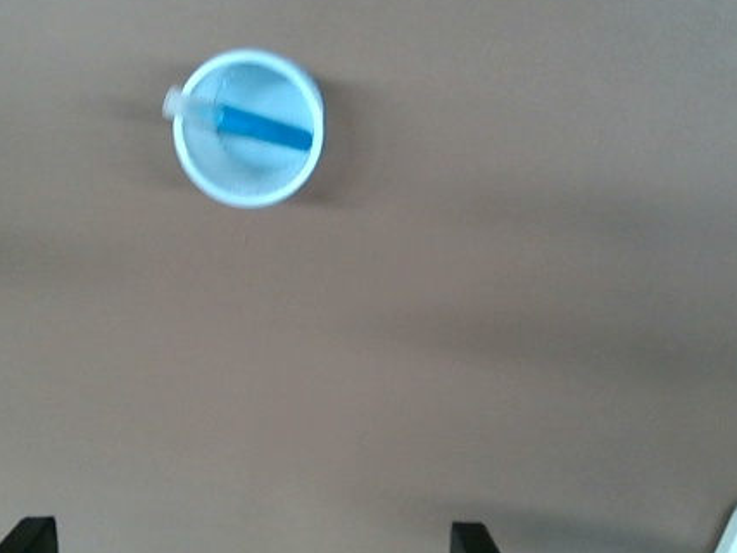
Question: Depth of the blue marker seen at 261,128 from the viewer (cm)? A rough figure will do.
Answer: 43 centimetres

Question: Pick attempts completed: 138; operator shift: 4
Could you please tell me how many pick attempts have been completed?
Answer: 138 pick attempts

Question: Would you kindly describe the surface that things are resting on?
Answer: It is a plain, smooth, greyish-brown surface with soft shadows across it.

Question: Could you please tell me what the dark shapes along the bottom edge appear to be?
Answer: They appear to be the tips of the gripper's black fingers.

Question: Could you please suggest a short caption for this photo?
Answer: Blue marker-like object in a round container

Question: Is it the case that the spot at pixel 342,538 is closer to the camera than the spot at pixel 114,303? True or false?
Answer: False

